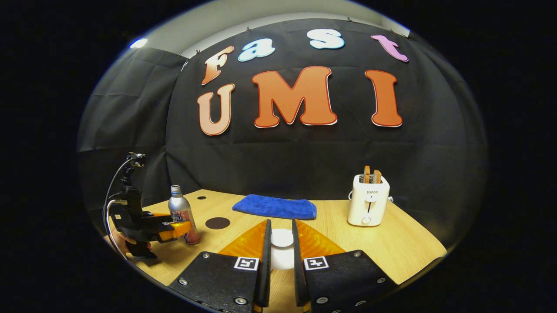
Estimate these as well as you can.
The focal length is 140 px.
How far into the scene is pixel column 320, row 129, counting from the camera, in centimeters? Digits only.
57.2
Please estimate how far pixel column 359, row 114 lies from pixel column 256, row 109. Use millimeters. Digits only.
488
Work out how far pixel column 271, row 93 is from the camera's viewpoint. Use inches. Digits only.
24.0
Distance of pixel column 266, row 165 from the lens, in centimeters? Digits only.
69.7
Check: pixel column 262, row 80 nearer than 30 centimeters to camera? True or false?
False.
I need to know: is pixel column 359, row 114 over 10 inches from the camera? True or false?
True.
